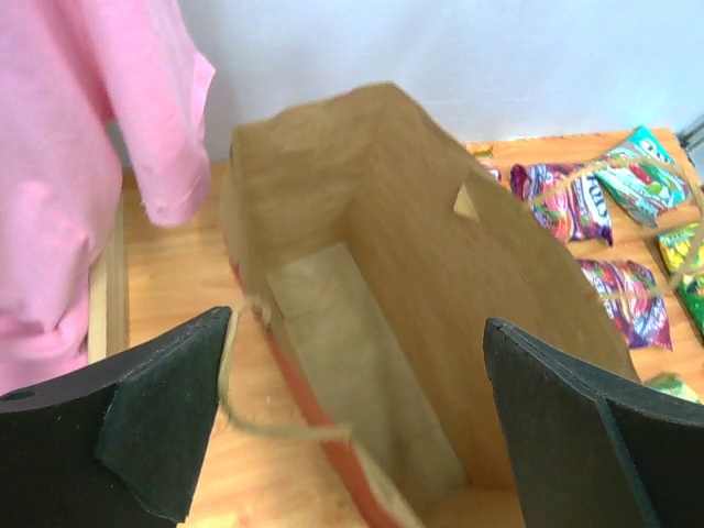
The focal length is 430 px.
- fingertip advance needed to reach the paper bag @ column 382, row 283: 21.9 centimetres
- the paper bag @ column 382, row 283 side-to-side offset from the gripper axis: Right 2.2 centimetres
